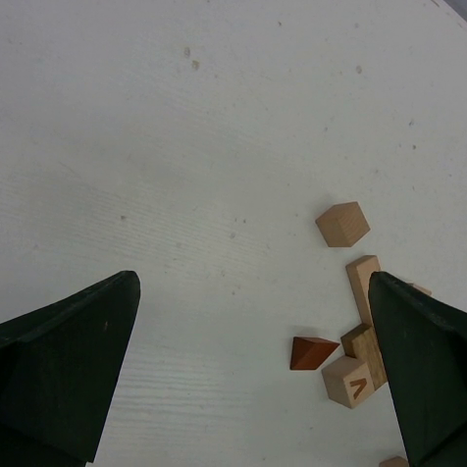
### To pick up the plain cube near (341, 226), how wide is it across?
4.0 cm

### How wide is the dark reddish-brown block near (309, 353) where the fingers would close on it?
3.3 cm

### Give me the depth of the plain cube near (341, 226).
33.1 cm

